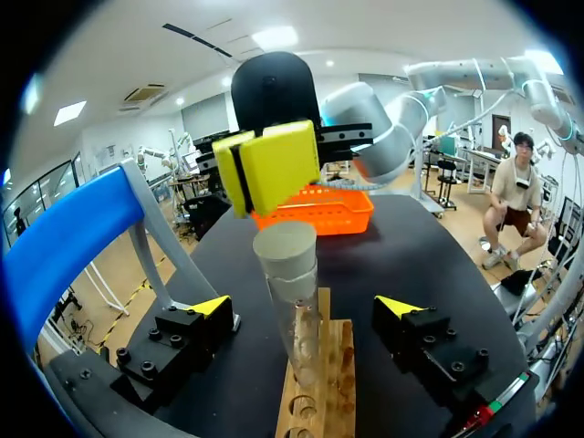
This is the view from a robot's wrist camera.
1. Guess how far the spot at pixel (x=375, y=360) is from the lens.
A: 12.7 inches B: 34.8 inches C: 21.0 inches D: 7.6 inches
D: 7.6 inches
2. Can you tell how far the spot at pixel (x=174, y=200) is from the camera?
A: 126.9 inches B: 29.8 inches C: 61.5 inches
A: 126.9 inches
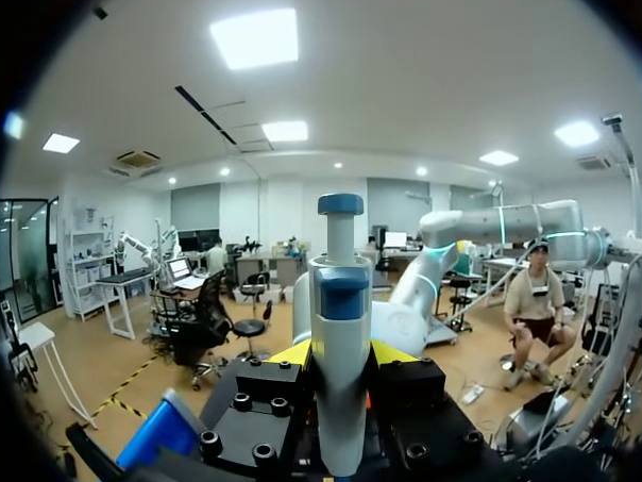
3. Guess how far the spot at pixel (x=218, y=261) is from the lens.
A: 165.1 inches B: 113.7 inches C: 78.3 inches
A: 165.1 inches
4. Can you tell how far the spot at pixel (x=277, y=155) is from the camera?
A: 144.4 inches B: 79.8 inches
A: 144.4 inches
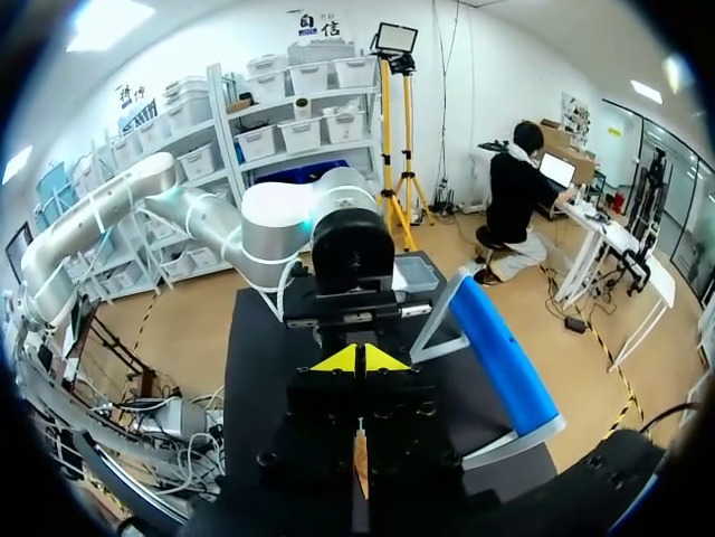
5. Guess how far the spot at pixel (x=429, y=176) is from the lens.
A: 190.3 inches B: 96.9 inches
B: 96.9 inches
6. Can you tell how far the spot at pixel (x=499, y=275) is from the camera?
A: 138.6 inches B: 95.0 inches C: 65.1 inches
C: 65.1 inches
